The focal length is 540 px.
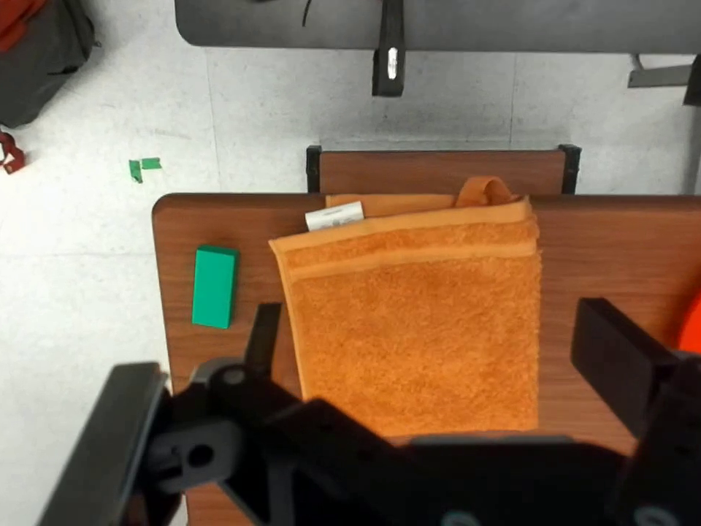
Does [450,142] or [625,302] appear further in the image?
[450,142]

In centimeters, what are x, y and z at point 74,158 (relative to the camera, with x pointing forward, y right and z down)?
(119.9, -62.5, -23.6)

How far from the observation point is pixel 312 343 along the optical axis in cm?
40.2

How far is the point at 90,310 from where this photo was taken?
132.8cm

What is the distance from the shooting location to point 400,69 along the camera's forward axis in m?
0.376

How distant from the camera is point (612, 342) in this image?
14.2 cm

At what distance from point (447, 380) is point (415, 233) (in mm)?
117

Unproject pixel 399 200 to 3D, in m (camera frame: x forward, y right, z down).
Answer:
(0.385, 0.035, -0.045)

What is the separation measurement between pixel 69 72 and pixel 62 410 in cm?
90.4

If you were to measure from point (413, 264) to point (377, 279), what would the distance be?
28mm

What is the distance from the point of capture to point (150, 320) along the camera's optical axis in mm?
1323

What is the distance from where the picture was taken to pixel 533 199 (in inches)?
15.49

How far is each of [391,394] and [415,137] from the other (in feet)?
2.675

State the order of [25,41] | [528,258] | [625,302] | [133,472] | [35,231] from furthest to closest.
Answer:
[35,231], [25,41], [625,302], [528,258], [133,472]

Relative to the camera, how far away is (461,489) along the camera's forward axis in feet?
0.256

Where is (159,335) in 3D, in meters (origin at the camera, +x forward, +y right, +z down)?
(1.335, -0.480, 0.183)

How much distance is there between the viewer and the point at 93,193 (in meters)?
1.222

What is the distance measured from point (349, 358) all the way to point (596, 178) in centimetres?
92.3

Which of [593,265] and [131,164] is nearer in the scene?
[593,265]

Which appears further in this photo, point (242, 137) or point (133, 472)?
point (242, 137)

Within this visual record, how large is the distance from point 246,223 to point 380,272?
0.349 feet

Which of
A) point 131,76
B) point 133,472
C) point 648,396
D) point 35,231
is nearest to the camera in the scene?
point 133,472

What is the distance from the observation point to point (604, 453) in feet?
0.318
